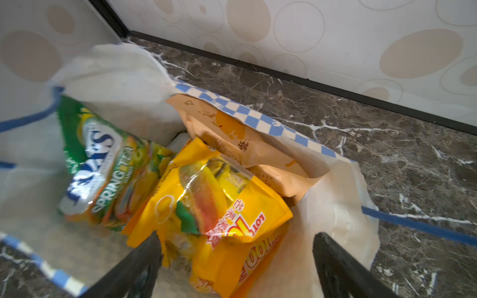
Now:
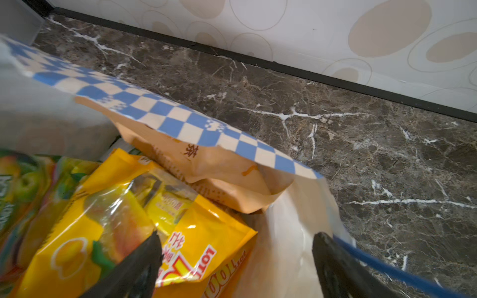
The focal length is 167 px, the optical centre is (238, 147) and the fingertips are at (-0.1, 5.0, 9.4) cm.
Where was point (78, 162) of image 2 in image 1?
[160, 147]
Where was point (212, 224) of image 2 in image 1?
[264, 197]
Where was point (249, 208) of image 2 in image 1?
[290, 192]
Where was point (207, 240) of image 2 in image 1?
[260, 208]
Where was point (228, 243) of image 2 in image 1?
[274, 215]
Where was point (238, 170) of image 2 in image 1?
[281, 162]
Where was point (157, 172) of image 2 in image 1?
[223, 157]
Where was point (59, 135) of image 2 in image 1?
[145, 126]
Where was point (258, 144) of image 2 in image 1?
[306, 139]
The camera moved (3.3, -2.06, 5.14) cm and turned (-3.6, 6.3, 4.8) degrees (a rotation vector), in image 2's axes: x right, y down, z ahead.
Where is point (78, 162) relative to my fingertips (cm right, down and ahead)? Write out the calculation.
Same point in image 1: (160, 147)
Lens distortion: small
Without the rotation = (160, 147) rotated by (3.6, -6.3, -4.8) degrees = (136, 144)
Parallax in x = 136 - 78 = 58 px
Pixels from centre = 136 - 238 = -102 px
Depth = (focal length * move right - pixels from centre * move ahead) / parallax = (167 * 3.3 - (-102) * 5.14) / 58 = (551.1 - (-524.28)) / 58 = 1075.38 / 58 = 18.5 cm
Right of the camera = (x - centre x) * depth / focal length = (78 - 238) * 18.5 / 167 = -17.7 cm
Down from the camera = (y - centre y) * depth / focal length = (162 - 147) * 18.5 / 167 = 1.7 cm
Offset = (right, down, depth) - fingertips = (-17.7, 1.7, 18.5) - (-0.1, 5.0, 9.4) = (-17.6, -3.3, 9.1) cm
Between the fingers? no
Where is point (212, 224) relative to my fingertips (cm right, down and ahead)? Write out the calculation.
Same point in image 1: (264, 197)
Lens distortion: small
Without the rotation = (264, 197) rotated by (3.6, -6.3, -4.8) degrees = (249, 184)
Parallax in y = 184 - 224 = -40 px
Pixels from centre = 184 - 147 = 37 px
Depth = (focal length * move down - pixels from centre * move ahead) / parallax = (167 * (-2.06) - 37 * 5.14) / (-40) = (-344.02 - 190.18) / (-40) = -534.2 / (-40) = 13.4 cm
Right of the camera: about -2.1 cm
Down from the camera: about 5.8 cm
Offset = (right, down, depth) - fingertips = (-2.1, 5.8, 13.4) - (-0.1, 5.0, 9.4) = (-2.0, 0.8, 4.0) cm
Between the fingers? no
